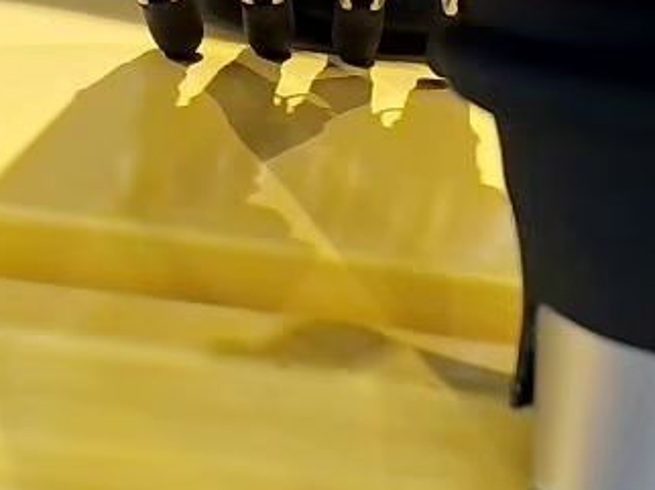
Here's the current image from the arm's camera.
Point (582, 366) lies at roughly 69 millimeters from the camera.
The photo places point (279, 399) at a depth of 100 millimeters.
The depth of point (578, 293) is 66 millimeters.
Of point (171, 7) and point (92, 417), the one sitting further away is point (171, 7).
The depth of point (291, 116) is 164 millimeters.
